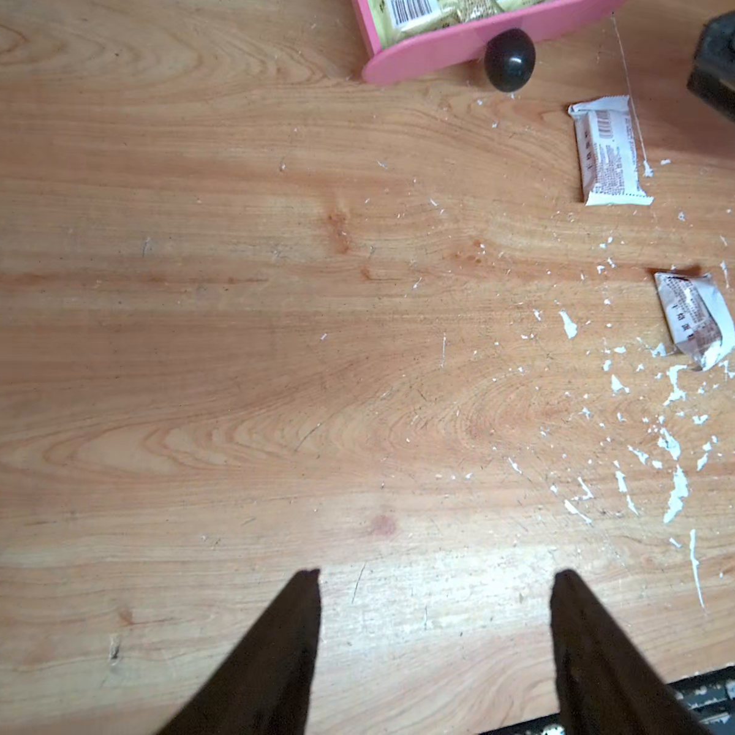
Needed: the hand-frame displacement taking the fingertips to the black knob at <511, 47>. Give it in mm. No need to be exact. Right by 49 mm / up by 131 mm / forward by 231 mm
